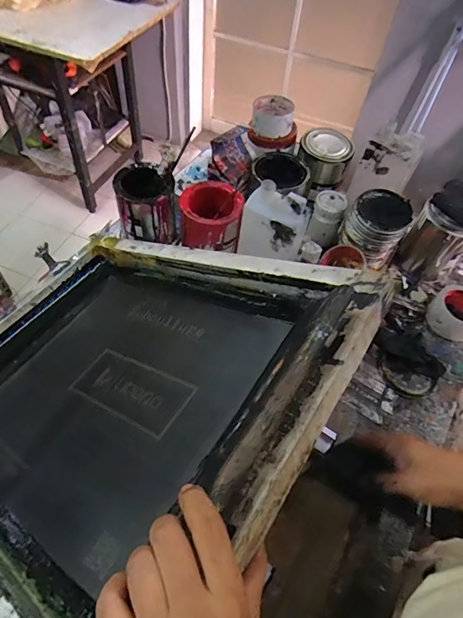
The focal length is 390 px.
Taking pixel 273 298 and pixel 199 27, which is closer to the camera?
pixel 273 298

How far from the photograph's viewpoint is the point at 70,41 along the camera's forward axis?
4.970ft

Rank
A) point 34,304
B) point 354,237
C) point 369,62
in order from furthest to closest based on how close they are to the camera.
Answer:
point 369,62 > point 354,237 > point 34,304

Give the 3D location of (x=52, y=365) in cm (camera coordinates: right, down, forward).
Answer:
(-25.7, 8.1, 56.6)

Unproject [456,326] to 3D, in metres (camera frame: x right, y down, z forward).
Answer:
(0.423, 0.033, 0.741)

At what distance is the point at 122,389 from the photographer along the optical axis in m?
0.48

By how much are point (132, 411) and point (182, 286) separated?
0.722 feet

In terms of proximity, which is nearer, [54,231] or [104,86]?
[54,231]

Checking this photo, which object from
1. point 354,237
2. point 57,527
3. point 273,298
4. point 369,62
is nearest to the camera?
point 57,527

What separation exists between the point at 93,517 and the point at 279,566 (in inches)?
11.48

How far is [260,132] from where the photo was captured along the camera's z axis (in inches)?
30.98

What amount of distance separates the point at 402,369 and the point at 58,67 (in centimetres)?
158.7

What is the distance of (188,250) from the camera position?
59.7 cm

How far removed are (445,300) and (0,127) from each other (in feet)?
6.89

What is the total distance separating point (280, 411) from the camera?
0.31m

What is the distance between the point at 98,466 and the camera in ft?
1.36

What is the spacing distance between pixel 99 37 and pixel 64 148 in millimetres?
527

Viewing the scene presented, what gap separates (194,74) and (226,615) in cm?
244.8

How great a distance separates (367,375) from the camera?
0.70 m

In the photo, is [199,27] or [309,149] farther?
[199,27]

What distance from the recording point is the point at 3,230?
1.75m

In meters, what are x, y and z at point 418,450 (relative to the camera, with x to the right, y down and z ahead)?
(0.208, 0.157, 0.439)

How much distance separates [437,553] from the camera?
22.31 inches
